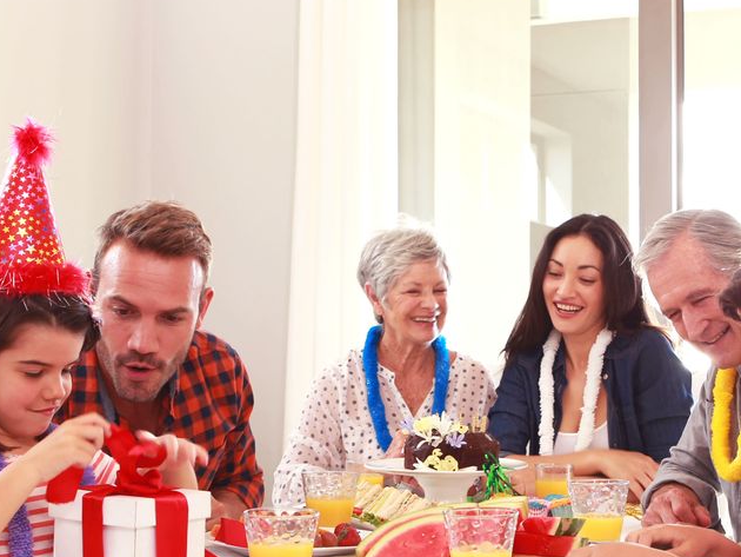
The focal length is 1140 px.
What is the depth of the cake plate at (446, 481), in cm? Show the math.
Edge pixels: (364, 468), (528, 469)
Real size ≈ 29.6 cm
Size in the image = sqrt((528 - 364)^2 + (469 - 468)^2) = 164 px
Depth = focal length * real size / size in the image = 1140 * 29.6 / 164 = 205.8 cm
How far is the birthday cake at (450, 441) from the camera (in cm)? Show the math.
Edge pixels: (403, 447), (498, 447)
Real size ≈ 17.8 cm
Size in the image = 498 - 403 = 95 px
Depth = focal length * real size / size in the image = 1140 * 17.8 / 95 = 213.6 cm
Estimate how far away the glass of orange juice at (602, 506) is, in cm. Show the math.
Edge pixels: (597, 478), (597, 542)
Real size ≈ 9.9 cm
Size in the image = 542 - 478 = 64 px
Depth = focal length * real size / size in the image = 1140 * 9.9 / 64 = 176.3 cm
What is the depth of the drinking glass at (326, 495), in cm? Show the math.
Edge pixels: (330, 470), (330, 529)
Real size ≈ 9.8 cm
Size in the image = 529 - 470 = 59 px
Depth = focal length * real size / size in the image = 1140 * 9.8 / 59 = 189.4 cm
